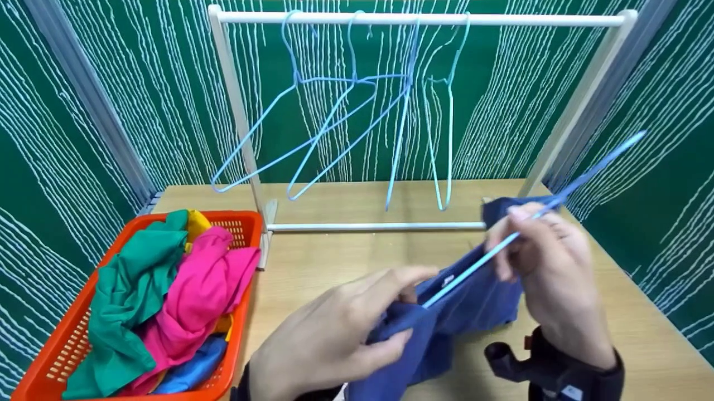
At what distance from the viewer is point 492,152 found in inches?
33.15

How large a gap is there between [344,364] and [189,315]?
0.299 meters

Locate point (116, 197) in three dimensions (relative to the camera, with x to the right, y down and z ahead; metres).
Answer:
(-0.594, -0.015, 0.771)

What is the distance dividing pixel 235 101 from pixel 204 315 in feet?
1.109

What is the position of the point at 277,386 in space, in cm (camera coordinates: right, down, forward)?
(-5.1, 14.3, 22.8)

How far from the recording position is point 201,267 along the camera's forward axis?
1.430 feet

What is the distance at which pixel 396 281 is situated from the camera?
9.16 inches

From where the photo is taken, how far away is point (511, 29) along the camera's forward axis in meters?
0.617

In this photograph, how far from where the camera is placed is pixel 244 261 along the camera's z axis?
50.2 cm

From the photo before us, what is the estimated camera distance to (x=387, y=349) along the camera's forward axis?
0.246 metres

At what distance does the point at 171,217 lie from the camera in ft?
1.869

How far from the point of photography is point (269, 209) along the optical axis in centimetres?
76.5

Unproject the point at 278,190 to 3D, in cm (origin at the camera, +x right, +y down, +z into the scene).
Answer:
(-18.0, -3.3, 81.2)

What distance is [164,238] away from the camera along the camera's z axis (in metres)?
0.420
